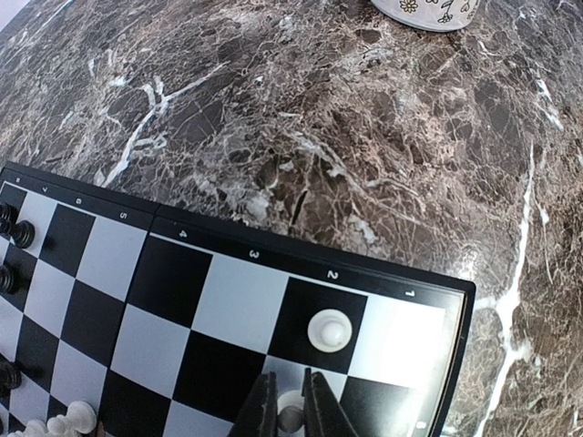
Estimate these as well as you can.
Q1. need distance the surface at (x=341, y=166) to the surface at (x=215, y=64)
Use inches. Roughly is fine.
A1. 4 inches

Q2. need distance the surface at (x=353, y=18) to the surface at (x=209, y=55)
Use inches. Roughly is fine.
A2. 4 inches

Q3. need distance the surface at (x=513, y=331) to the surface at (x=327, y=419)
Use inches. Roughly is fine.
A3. 5 inches

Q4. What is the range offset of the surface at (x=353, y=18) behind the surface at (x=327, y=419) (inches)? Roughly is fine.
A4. 5 inches

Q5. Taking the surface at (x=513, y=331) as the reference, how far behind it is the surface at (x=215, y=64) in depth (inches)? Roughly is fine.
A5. 2 inches

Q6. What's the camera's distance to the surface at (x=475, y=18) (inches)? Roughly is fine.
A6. 7 inches

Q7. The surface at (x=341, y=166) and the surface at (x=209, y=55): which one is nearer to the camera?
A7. the surface at (x=341, y=166)

